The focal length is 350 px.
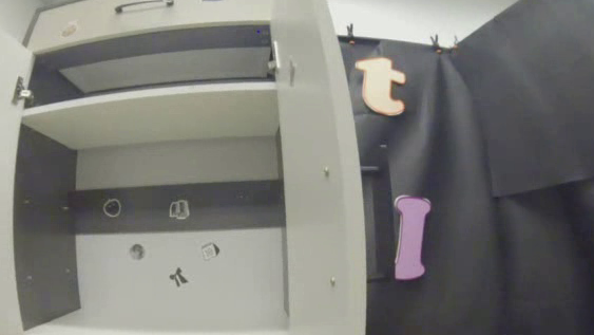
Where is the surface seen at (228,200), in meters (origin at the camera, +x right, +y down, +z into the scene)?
(-0.149, 0.080, 0.725)

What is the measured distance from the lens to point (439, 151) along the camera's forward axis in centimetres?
109.1

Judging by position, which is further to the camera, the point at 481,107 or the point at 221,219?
the point at 481,107

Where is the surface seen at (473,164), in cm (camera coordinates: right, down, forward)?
(62.1, -3.8, 108.0)

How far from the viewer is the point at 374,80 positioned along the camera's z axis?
115.7 centimetres

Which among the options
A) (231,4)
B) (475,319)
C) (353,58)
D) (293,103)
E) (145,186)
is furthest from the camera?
(353,58)

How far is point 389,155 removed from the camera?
106.9 cm

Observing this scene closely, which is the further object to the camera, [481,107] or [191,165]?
[481,107]

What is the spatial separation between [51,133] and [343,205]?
613 millimetres

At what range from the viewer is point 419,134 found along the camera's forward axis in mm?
1100

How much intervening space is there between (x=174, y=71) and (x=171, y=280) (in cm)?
53.2

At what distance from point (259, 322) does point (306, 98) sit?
1.635 ft

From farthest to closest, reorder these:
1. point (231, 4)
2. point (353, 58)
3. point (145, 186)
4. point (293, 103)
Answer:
point (353, 58) → point (145, 186) → point (231, 4) → point (293, 103)

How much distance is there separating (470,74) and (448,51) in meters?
0.165

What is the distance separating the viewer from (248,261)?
701mm

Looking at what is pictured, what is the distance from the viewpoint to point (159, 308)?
64.8cm

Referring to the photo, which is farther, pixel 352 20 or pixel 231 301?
pixel 352 20

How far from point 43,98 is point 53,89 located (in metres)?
0.050

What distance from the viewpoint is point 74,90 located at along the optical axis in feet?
2.162

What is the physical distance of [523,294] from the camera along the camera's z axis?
35.22 inches

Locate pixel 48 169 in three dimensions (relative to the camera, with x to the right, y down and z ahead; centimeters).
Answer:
(-49.6, -1.7, 55.1)

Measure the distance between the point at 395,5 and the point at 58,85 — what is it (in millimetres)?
1372

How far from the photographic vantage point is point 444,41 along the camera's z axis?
1284 millimetres
